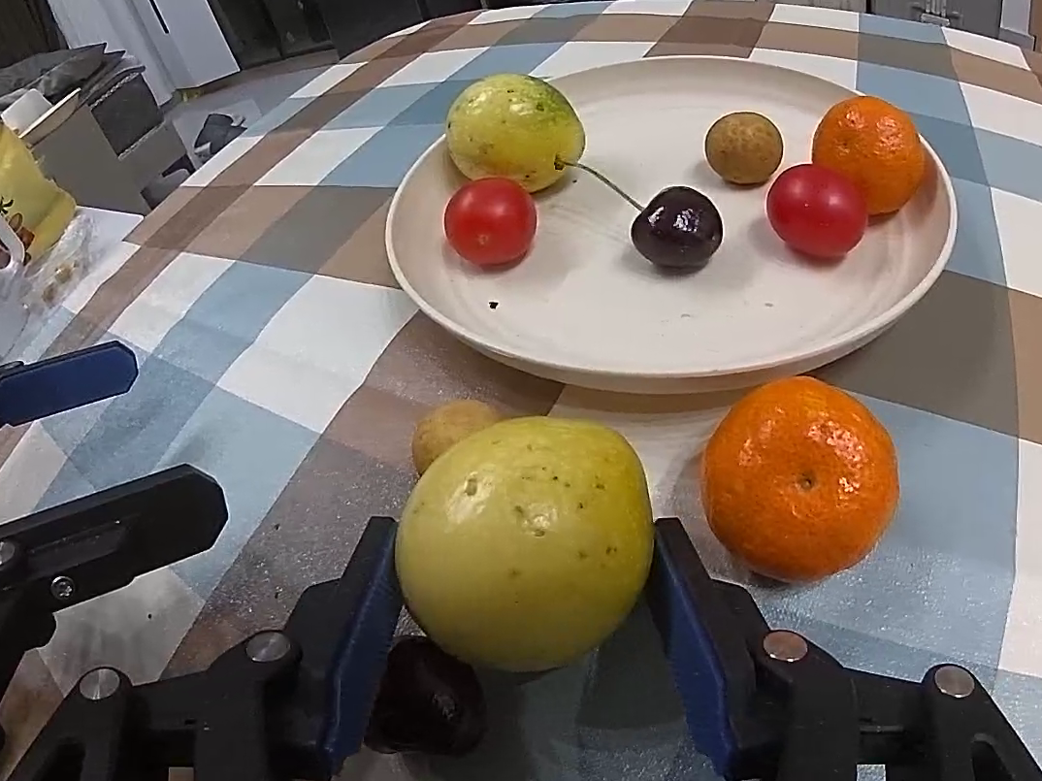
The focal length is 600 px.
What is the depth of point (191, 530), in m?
0.112
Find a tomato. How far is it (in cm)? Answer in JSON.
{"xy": [493, 217], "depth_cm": 18.4}
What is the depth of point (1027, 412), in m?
0.118
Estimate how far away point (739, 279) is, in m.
0.172
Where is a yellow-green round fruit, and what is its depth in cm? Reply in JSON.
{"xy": [525, 533], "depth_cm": 9.2}
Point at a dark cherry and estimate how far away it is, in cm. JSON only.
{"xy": [676, 231], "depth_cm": 16.6}
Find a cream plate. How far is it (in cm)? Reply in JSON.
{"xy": [584, 314], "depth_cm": 17.7}
